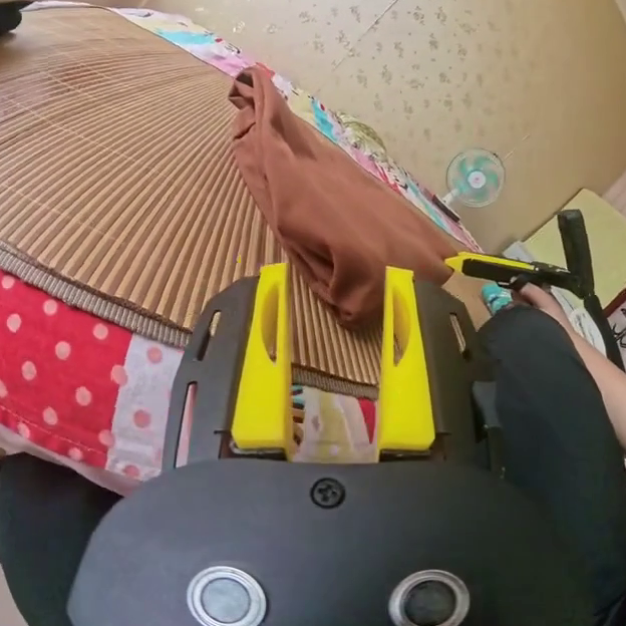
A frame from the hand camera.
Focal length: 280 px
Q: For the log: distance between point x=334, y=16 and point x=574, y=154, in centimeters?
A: ~233.2 cm
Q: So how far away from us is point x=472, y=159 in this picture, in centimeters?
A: ~148.2 cm
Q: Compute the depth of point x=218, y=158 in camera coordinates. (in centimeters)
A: ~33.5 cm
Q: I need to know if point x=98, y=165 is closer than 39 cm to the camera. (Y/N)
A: Y
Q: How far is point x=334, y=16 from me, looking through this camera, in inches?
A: ~41.6 in
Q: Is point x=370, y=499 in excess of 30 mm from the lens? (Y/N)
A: Y
